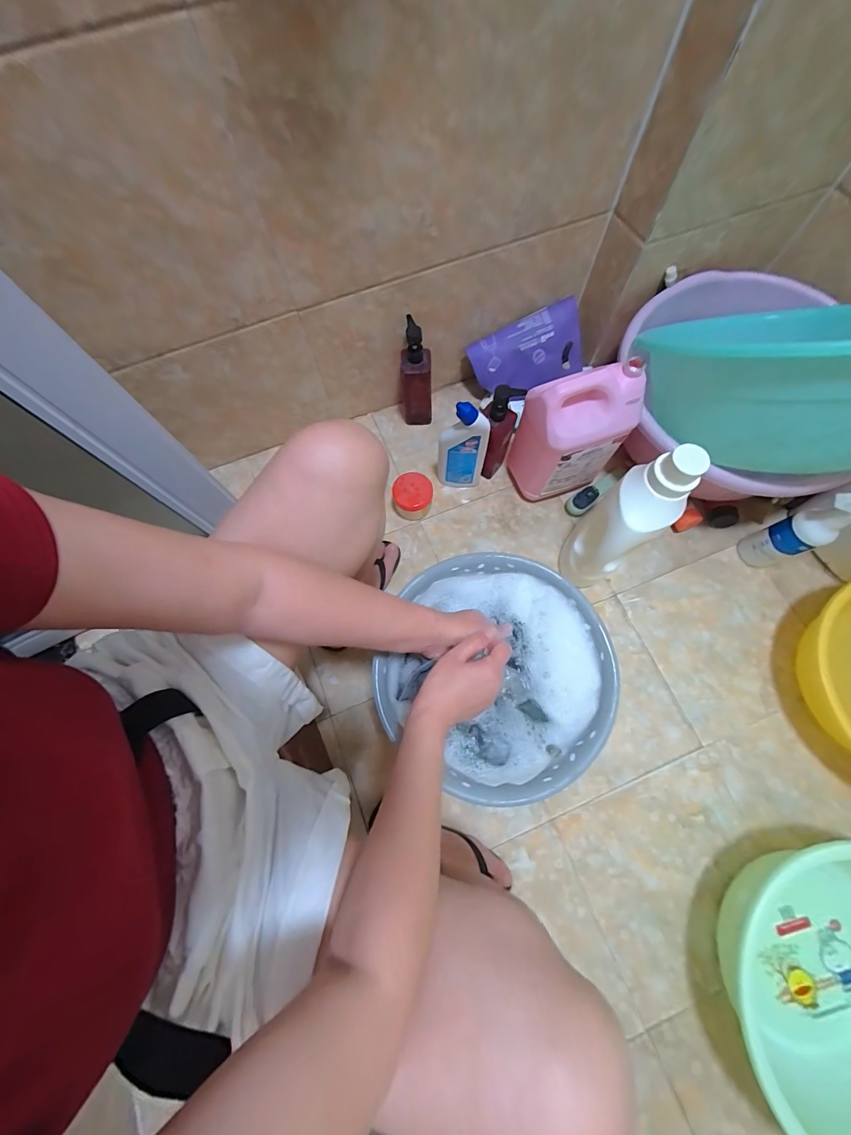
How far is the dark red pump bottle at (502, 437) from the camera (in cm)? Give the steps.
Edge pixels: (509, 385), (482, 477)
Physical size: about 16.2 cm
Size in pixels = sqrt((509 - 482)^2 + (477 - 385)^2) = 96 px
Focal length: about 390 px
Depth = focal length * physical size / size in pixels = 390 * 16.2 / 96 = 65.8 cm
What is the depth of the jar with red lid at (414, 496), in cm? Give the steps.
Edge pixels: (412, 472), (412, 520)
Physical size: about 8.8 cm
Size in pixels = 520 - 472 = 48 px
Depth = focal length * physical size / size in pixels = 390 * 8.8 / 48 = 71.5 cm
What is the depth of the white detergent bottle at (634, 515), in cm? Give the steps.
Edge pixels: (566, 578), (702, 448)
Physical size: about 28.2 cm
Size in pixels = sqrt((702 - 566)^2 + (578 - 448)^2) = 188 px
Depth = focal length * physical size / size in pixels = 390 * 28.2 / 188 = 58.5 cm
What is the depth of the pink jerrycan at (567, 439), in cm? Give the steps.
Edge pixels: (507, 454), (643, 406)
Physical size: about 23.4 cm
Size in pixels = sqrt((643 - 507)^2 + (454 - 406)^2) = 144 px
Depth = focal length * physical size / size in pixels = 390 * 23.4 / 144 = 63.4 cm
